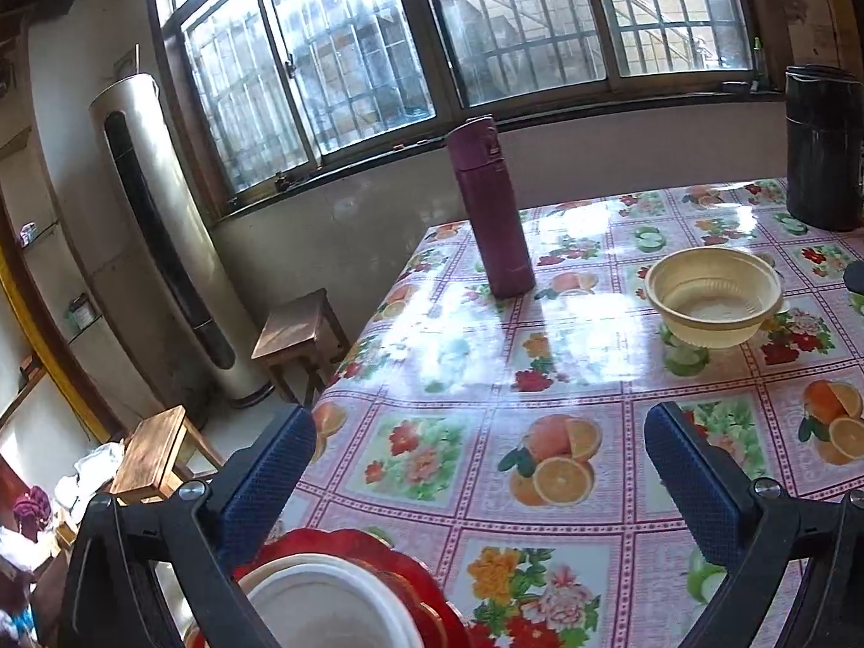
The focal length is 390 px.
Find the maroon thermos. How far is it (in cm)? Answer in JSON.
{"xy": [493, 206], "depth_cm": 45.3}
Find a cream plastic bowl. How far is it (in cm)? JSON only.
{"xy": [714, 298], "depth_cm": 37.8}
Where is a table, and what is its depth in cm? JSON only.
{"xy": [562, 358], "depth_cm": 38.0}
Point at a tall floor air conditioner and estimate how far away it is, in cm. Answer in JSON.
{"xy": [176, 237], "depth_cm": 133.6}
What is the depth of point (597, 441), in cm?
28.4
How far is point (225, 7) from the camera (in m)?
1.194
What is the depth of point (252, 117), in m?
1.518
